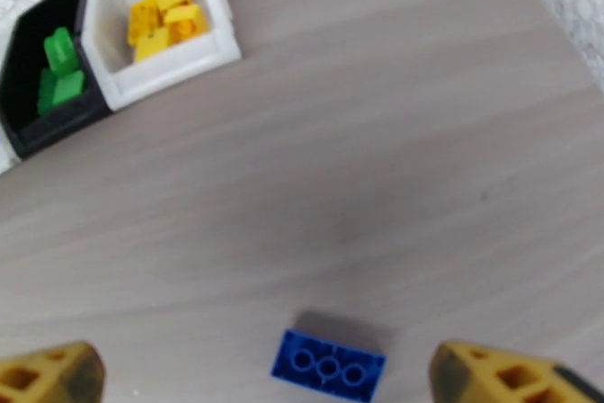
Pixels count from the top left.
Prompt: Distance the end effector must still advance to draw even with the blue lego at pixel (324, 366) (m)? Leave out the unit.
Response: 0.07

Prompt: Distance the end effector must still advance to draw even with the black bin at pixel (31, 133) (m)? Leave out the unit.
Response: 0.23

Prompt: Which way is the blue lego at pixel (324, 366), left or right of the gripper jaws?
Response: right

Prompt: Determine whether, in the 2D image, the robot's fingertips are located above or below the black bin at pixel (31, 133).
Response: below

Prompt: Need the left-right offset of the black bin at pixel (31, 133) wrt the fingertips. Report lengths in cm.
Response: left: 23

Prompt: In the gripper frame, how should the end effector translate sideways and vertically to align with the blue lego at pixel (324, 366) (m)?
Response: right: 0.03 / down: 0.10

